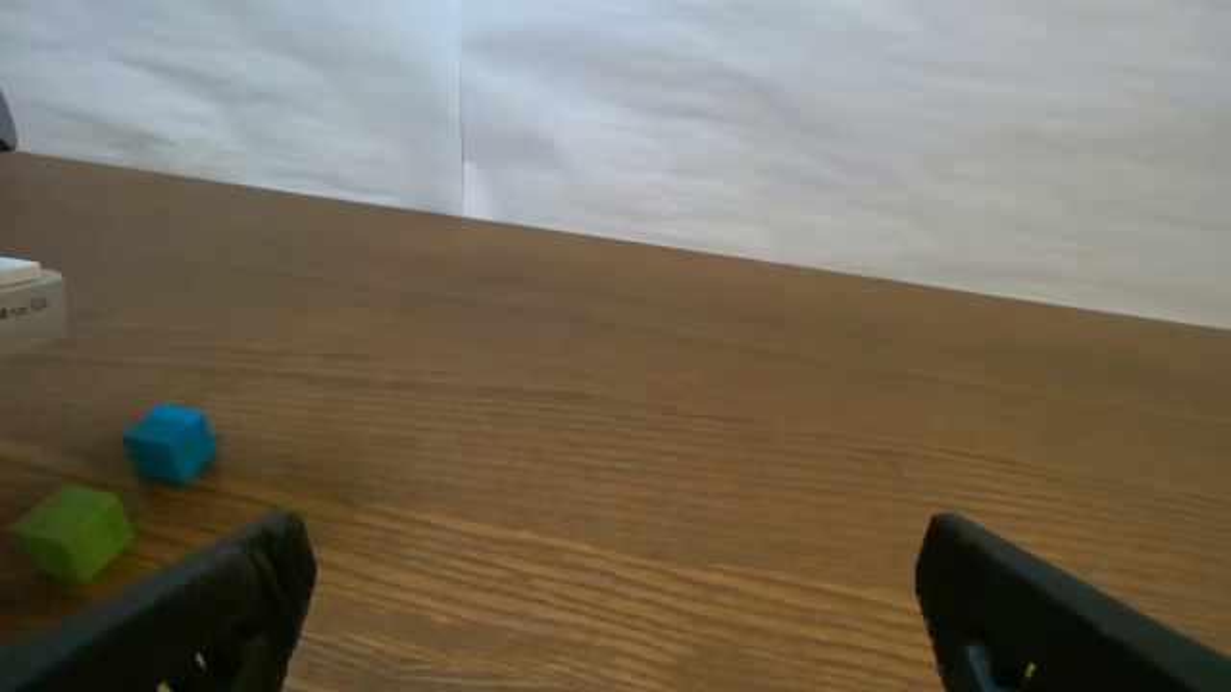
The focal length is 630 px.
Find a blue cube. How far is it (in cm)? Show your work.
Position in the image: (172, 441)
Endpoints: (170, 404), (170, 483)
Span in the image = 483 - 404 = 79 px
Physical span ~ 4.1 cm
Depth = focal length * physical span / span in the image = 630 * 4.1 / 79 = 32.7 cm
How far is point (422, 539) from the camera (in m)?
0.307
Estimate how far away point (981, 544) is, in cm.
8.3
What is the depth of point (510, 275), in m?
0.549
